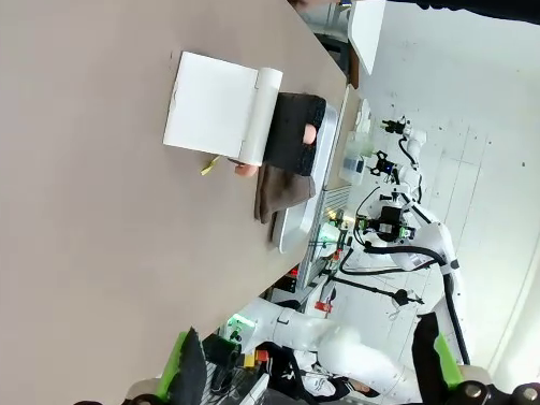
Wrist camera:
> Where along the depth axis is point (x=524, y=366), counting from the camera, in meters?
2.60
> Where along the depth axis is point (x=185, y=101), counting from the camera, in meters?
0.40
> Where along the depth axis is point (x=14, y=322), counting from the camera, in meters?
0.26
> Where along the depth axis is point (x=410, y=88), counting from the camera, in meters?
3.52
